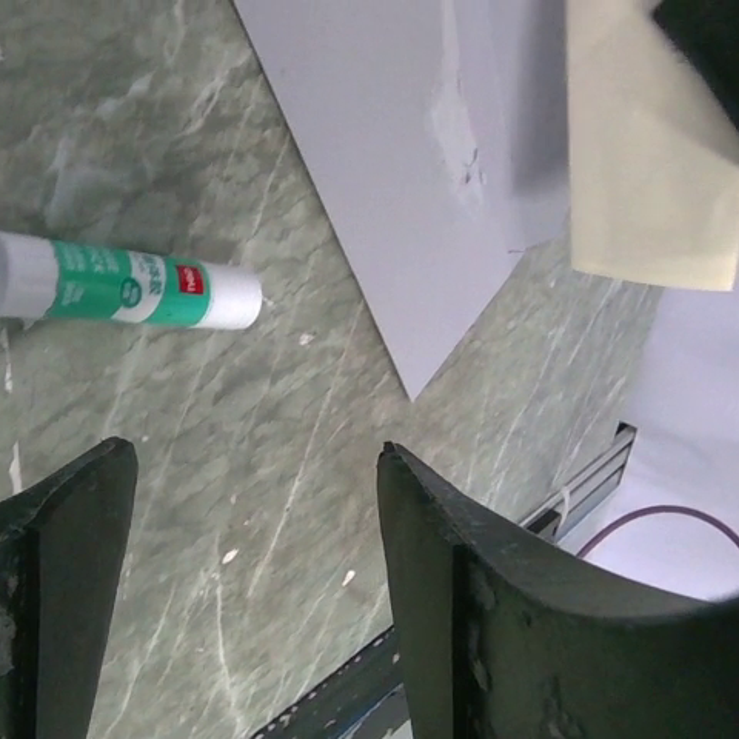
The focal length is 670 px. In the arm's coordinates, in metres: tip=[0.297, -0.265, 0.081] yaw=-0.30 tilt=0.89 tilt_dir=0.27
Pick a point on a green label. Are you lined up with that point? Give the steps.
Green label: pixel (122, 285)
Spot straight below the gripper: (89, 359)
Gap right in the image ≈ 0.001 m
Gap up in the image ≈ 0.027 m
Image right, in the arm's axes = (cos(yaw), sin(yaw)) = (cos(-0.30), sin(-0.30)) = (0.955, -0.296)
Image up, in the arm's axes = (-sin(yaw), cos(yaw)) = (0.296, 0.955)
Move = gap right × image right + gap up × image up = 0.001 × (0.955, -0.296) + 0.027 × (0.296, 0.955) = (0.009, 0.025) m
New position = tip + move = (0.297, -0.265) + (0.009, 0.025) = (0.306, -0.240) m
Length of the move = √(0.009² + 0.025²) = 0.027 m
Lined up (within 0.02 m)? 0.027 ≥ 0.02, so no
